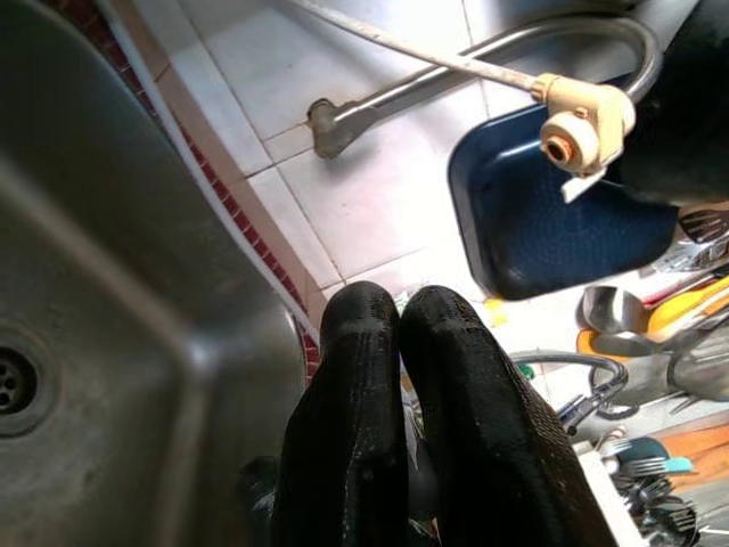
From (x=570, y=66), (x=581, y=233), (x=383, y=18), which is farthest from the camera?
(x=581, y=233)

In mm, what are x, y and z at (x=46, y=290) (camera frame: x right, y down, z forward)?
(-276, 13, 388)

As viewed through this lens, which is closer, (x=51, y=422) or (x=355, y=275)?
(x=51, y=422)

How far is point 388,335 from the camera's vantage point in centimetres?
7.7

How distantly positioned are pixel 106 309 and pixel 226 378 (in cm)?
14.2

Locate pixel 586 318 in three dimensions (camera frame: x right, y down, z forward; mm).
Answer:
(340, 69, 704)

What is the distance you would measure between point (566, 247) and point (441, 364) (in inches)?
22.02

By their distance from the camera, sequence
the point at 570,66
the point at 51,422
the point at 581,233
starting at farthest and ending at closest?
1. the point at 581,233
2. the point at 570,66
3. the point at 51,422

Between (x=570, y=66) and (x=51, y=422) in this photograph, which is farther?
(x=570, y=66)

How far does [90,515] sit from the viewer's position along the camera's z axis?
14.19 inches

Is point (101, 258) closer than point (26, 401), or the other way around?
point (26, 401)

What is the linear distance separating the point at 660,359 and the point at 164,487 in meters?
0.775

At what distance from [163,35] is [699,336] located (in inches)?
34.49

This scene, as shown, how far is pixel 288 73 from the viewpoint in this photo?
437 millimetres

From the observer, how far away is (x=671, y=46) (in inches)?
13.42

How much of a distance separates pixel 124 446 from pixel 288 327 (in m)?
0.191

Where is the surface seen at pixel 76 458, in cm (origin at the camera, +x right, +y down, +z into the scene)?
(-23.9, 15.1, 37.1)

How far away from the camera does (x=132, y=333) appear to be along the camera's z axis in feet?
1.525

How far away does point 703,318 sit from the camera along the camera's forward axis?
721 millimetres

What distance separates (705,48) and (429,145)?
25.2 centimetres

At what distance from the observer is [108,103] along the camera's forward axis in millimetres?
344

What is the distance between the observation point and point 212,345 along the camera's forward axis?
514mm

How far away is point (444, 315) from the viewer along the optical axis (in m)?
0.084
